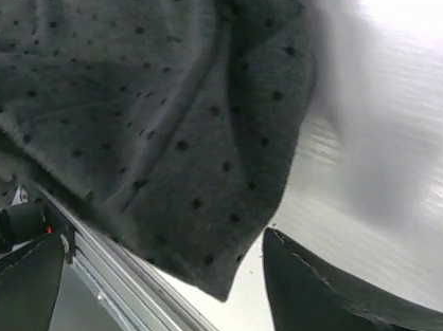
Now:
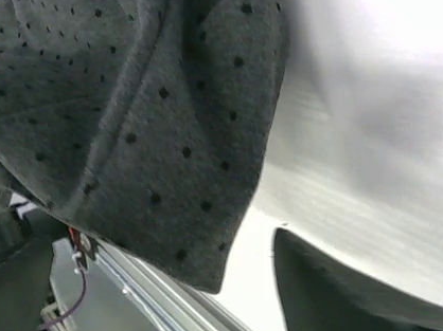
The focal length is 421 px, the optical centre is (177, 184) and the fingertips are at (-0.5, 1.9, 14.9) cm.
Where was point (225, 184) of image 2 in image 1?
[250, 202]
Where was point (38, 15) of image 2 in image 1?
[69, 19]
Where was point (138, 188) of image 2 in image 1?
[184, 191]
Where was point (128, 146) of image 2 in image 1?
[178, 152]
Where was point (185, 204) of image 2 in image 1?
[218, 213]
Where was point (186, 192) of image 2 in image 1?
[220, 203]
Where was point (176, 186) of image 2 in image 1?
[213, 195]
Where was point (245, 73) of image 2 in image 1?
[281, 106]
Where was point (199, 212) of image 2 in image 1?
[228, 222]
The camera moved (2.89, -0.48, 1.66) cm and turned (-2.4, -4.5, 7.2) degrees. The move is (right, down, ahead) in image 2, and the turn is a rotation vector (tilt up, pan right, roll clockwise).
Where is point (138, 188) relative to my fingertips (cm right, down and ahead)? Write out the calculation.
Same point in image 1: (184, 191)
Lens distortion: small
With the camera's turn undone = (184, 191) rotated by (2.4, 4.5, -7.2) degrees = (217, 170)
Disparity in x = 217 - 138 = 79 px
Pixels from centre = 217 - 177 = 40 px
Depth = (focal length * move right - pixels from centre * move ahead) / disparity = (421 * 2.89 - 40 * 1.66) / 79 = (1216.69 - 66.4) / 79 = 1150.29 / 79 = 14.6 cm
Right of the camera = (x - centre x) * depth / focal length = (138 - 177) * 14.6 / 421 = -1.4 cm
Down from the camera = (y - centre y) * depth / focal length = (188 - 184) * 14.6 / 421 = 0.1 cm
From the fingertips = (right, down, depth) - fingertips = (-1.4, 0.1, 14.6) - (-0.5, 1.9, 14.9) = (-0.9, -1.8, -0.3) cm
Between the fingers? maybe
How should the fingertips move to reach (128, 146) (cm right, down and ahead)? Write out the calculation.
Same point in image 1: (178, 152)
Lens distortion: small
With the camera's turn undone = (178, 152) rotated by (2.4, 4.5, -7.2) degrees = (206, 132)
Disparity in x = 206 - 128 = 78 px
Pixels from centre = 206 - 177 = 29 px
Depth = (focal length * move right - pixels from centre * move ahead) / disparity = (421 * 2.89 - 29 * 1.66) / 78 = (1216.69 - 48.14) / 78 = 1168.55 / 78 = 15.0 cm
Right of the camera = (x - centre x) * depth / focal length = (128 - 177) * 15.0 / 421 = -1.7 cm
Down from the camera = (y - centre y) * depth / focal length = (146 - 184) * 15.0 / 421 = -1.4 cm
From the fingertips = (right, down, depth) - fingertips = (-1.7, -1.4, 15.0) - (-0.5, 1.9, 14.9) = (-1.2, -3.3, 0.1) cm
Between the fingers? no
